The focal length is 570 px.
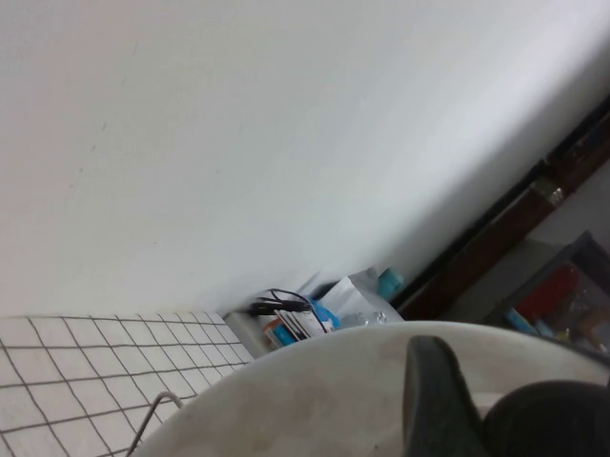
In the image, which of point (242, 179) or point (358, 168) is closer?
point (242, 179)

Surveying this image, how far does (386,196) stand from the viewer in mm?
936

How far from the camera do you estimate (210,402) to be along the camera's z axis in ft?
0.61

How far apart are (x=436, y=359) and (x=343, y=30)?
0.43 m

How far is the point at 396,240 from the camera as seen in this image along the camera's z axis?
123.7 cm

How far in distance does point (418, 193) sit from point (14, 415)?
77.6cm

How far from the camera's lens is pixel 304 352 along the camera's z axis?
19.9cm

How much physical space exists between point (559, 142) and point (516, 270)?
15.86 inches

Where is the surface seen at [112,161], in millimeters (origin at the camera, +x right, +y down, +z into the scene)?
(-144, -58, 443)

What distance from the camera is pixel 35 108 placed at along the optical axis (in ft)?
1.18

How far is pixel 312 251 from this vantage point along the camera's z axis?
90.2 cm

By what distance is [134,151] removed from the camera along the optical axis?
450 mm

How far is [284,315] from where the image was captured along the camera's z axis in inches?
36.09

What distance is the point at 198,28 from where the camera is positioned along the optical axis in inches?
15.12

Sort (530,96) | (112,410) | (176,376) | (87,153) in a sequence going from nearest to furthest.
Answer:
(87,153), (112,410), (176,376), (530,96)

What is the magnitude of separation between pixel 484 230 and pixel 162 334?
135.4 centimetres

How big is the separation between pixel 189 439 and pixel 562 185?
70.57 inches

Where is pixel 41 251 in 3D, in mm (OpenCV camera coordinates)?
(-210, 13, 468)

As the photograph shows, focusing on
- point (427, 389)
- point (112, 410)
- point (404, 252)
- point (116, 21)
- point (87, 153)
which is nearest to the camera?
point (427, 389)

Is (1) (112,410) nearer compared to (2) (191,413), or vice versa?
(2) (191,413)

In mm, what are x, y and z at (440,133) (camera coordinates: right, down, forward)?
(212, -156, 878)

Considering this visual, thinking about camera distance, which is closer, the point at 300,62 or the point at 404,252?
the point at 300,62

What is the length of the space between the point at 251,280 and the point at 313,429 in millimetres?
644
